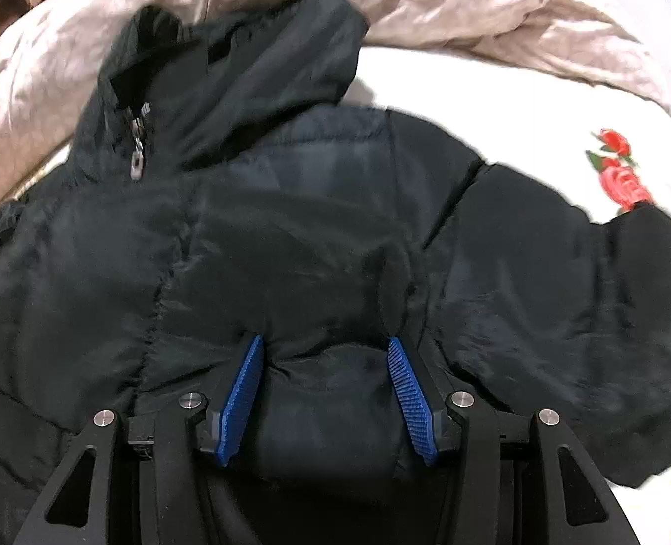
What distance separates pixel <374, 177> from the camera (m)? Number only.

0.139

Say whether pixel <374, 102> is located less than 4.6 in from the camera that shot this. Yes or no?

no

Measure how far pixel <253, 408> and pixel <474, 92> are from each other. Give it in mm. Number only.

322

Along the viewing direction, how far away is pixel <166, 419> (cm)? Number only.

6.0

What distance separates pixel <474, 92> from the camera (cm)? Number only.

24.7

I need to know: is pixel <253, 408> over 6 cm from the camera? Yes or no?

yes

